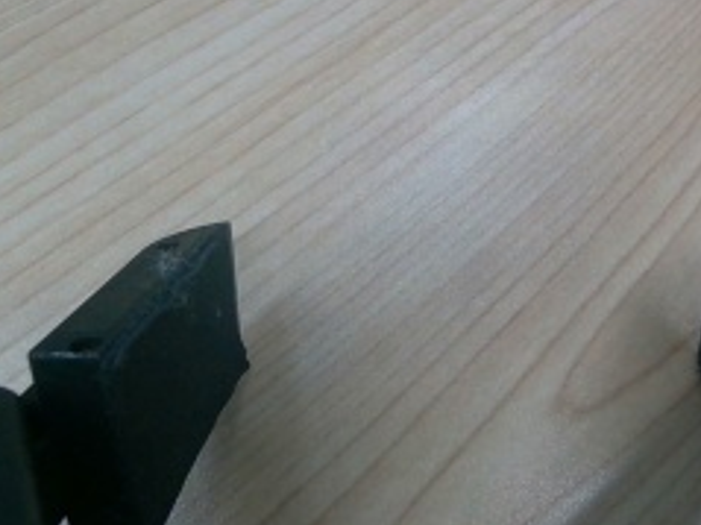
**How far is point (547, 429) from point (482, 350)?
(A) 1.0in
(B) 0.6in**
B

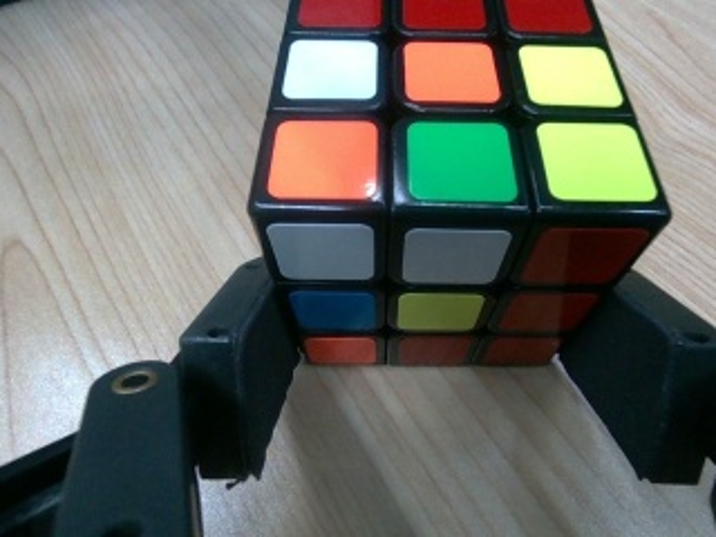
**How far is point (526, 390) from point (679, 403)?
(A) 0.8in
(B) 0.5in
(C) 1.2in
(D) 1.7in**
D

